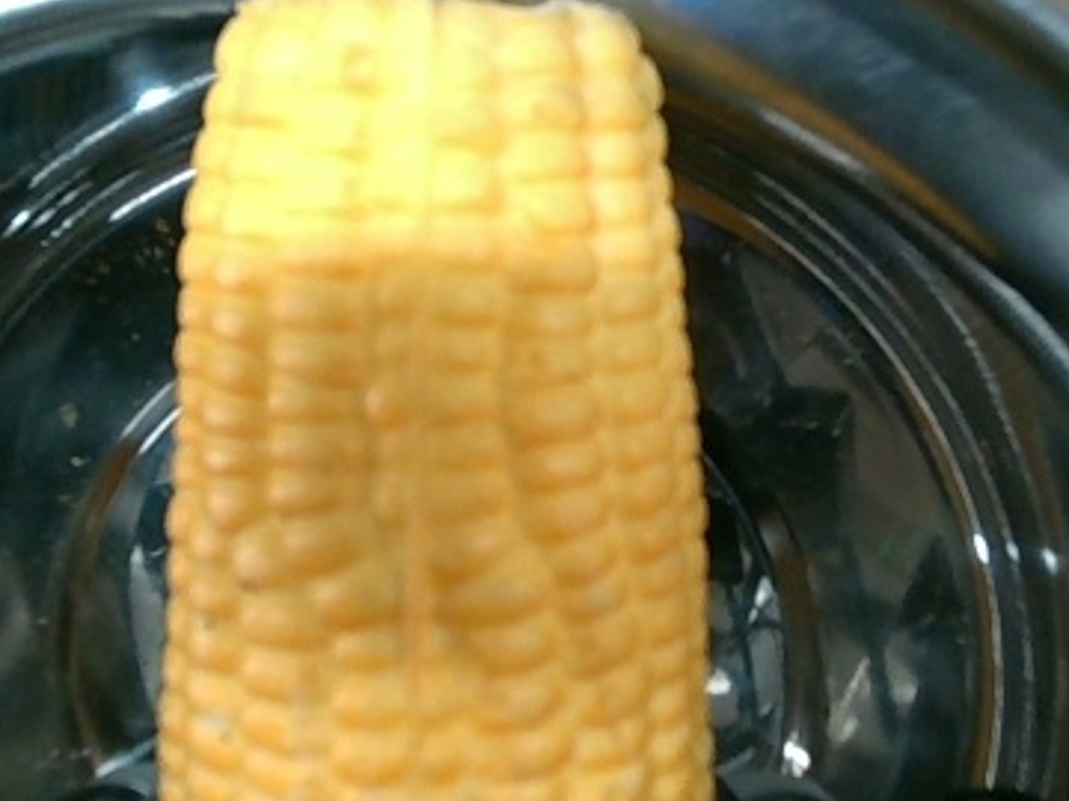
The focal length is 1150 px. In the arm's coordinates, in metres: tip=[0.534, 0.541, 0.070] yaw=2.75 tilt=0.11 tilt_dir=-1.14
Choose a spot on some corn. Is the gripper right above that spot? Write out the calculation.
Corn: at (435, 502)
Spot straight below the gripper: (530, 565)
Gap right in the picture ≈ 0.006 m (as if seen from straight overhead; perspective puts the point's pixel left of the landing spot)
Gap up in the picture ≈ 0.045 m
Picture right, in the arm's axes = (cos(yaw), sin(yaw)) = (cos(2.75), sin(2.75)) = (-0.924, 0.382)
Picture up, in the arm's axes = (-sin(yaw), cos(yaw)) = (-0.382, -0.924)
Move = gap right × picture right + gap up × picture up = 0.006 × (-0.924, 0.382) + 0.045 × (-0.382, -0.924) = (-0.023, -0.039) m
New position = tip + move = (0.534, 0.541) + (-0.023, -0.039) = (0.511, 0.502) m
Distance to move = √((-0.023)² + (-0.039)²) = 0.045 m
Lined up (within 0.02 m)? 0.045 ≥ 0.02, so no
